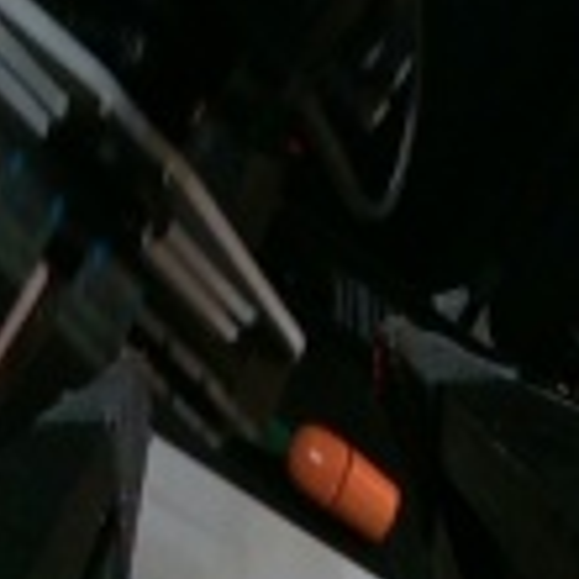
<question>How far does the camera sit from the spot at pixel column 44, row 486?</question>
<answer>The depth is 9.6 cm.</answer>
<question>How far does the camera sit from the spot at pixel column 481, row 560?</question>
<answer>The depth is 12.0 cm.</answer>
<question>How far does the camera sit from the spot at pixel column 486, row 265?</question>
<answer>The depth is 87.2 cm.</answer>
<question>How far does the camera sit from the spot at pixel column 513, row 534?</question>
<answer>The depth is 9.8 cm.</answer>
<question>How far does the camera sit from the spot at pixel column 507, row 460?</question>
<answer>The depth is 9.7 cm.</answer>
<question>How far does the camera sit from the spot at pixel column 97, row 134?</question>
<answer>The depth is 21.2 cm.</answer>
